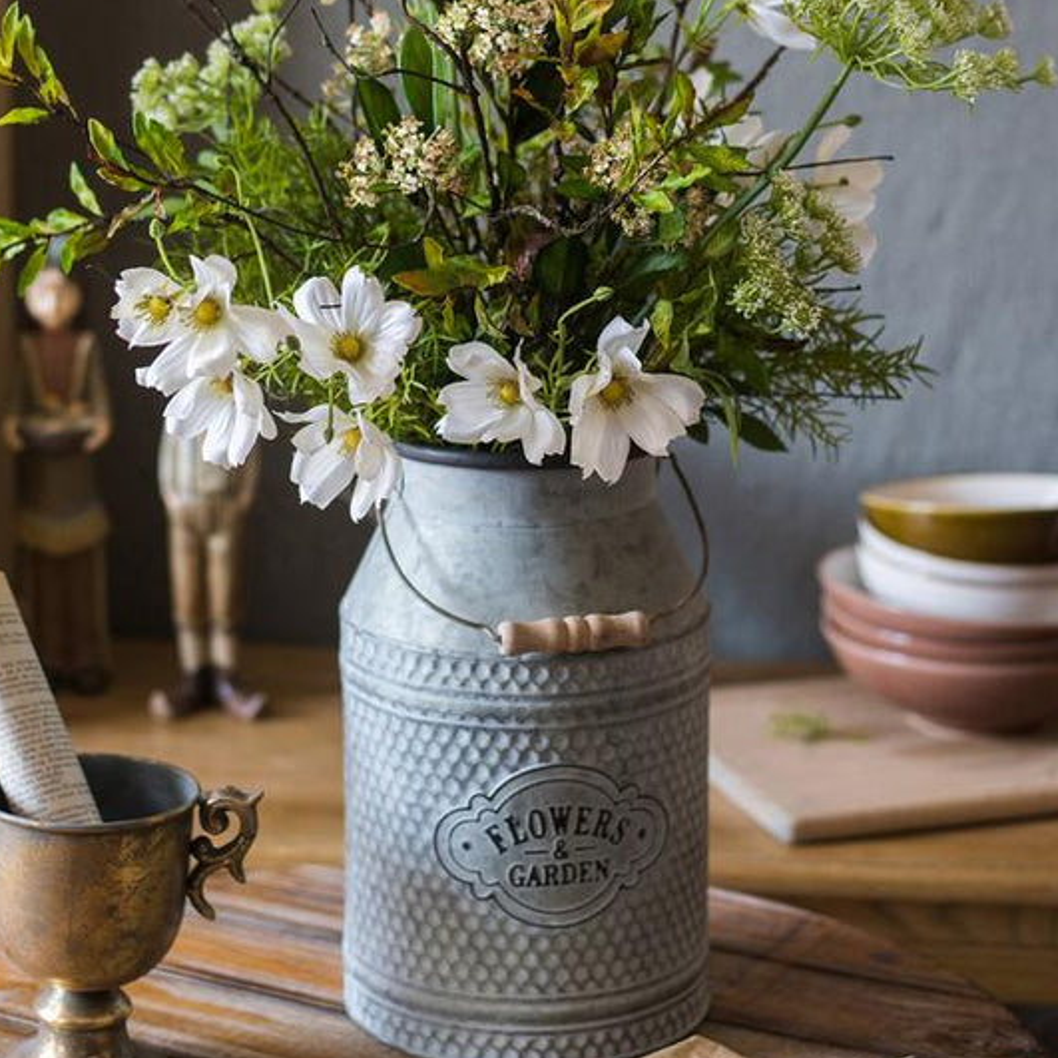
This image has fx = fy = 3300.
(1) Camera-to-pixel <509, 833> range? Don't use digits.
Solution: one hundred forty-nine centimetres
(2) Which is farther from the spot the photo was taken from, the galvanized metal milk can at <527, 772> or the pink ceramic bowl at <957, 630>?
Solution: the pink ceramic bowl
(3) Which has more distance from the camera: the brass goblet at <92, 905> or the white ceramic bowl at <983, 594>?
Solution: the white ceramic bowl
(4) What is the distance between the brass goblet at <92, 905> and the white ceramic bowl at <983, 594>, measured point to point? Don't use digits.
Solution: sixty-seven centimetres
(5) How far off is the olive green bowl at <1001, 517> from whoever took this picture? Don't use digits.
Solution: one hundred ninety-two centimetres
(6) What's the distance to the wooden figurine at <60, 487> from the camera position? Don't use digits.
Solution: two hundred seven centimetres
